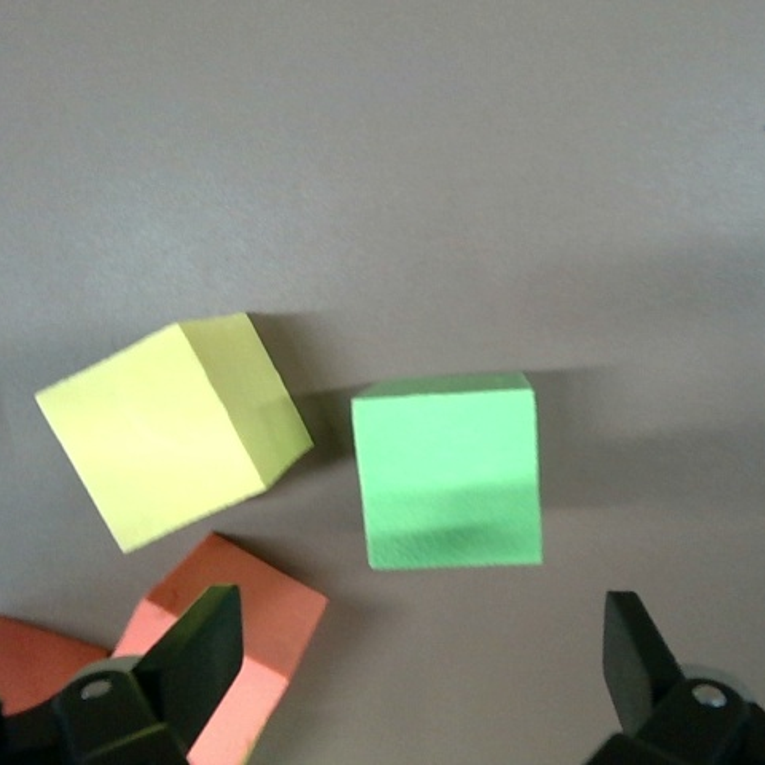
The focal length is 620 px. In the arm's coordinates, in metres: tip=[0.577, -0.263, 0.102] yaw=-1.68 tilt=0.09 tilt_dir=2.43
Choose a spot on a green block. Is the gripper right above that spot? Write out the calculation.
Green block: at (445, 472)
Going straight down, the gripper lands at: (439, 546)
Gap right in the picture ≈ 0.003 m
Gap up in the picture ≈ 0.026 m
Picture right, in the arm's axes = (cos(yaw), sin(yaw)) = (cos(-1.68), sin(-1.68)) = (-0.109, -0.994)
Picture up, in the arm's axes = (-sin(yaw), cos(yaw)) = (0.994, -0.109)
Move = gap right * picture right + gap up * picture up = 0.003 * (-0.109, -0.994) + 0.026 * (0.994, -0.109) = (0.026, -0.006) m
New position = tip + move = (0.577, -0.263) + (0.026, -0.006) = (0.603, -0.269) m
Distance to move = sqrt(0.026^2 + (-0.006)^2) = 0.027 m
Lined up (within 0.02 m)? 0.027 >= 0.02, so no
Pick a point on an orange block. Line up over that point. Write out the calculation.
Orange block: at (281, 615)
Going straight down, the gripper lands at: (439, 546)
Gap right in the picture ≈ -0.070 m
Gap up in the picture ≈ -0.047 m
Picture right, in the arm's axes = (cos(yaw), sin(yaw)) = (cos(-1.68), sin(-1.68)) = (-0.109, -0.994)
Picture up, in the arm's axes = (-sin(yaw), cos(yaw)) = (0.994, -0.109)
Move = gap right * picture right + gap up * picture up = -0.070 * (-0.109, -0.994) + (-0.047) * (0.994, -0.109) = (-0.039, 0.075) m
New position = tip + move = (0.577, -0.263) + (-0.039, 0.075) = (0.538, -0.188) m
Distance to move = sqrt((-0.039)^2 + 0.075^2) = 0.085 m
Lined up to begin with (within 0.02 m)? 0.085 >= 0.02, so no
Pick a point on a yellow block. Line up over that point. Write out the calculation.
Yellow block: at (172, 427)
Going straight down, the gripper lands at: (439, 546)
Gap right in the picture ≈ -0.090 m
Gap up in the picture ≈ 0.042 m
Picture right, in the arm's axes = (cos(yaw), sin(yaw)) = (cos(-1.68), sin(-1.68)) = (-0.109, -0.994)
Picture up, in the arm's axes = (-sin(yaw), cos(yaw)) = (0.994, -0.109)
Move = gap right * picture right + gap up * picture up = -0.090 * (-0.109, -0.994) + 0.042 * (0.994, -0.109) = (0.052, 0.085) m
New position = tip + move = (0.577, -0.263) + (0.052, 0.085) = (0.629, -0.178) m
Distance to move = sqrt(0.052^2 + 0.085^2) = 0.100 m
Lined up to begin with (within 0.02 m)? 0.100 >= 0.02, so no
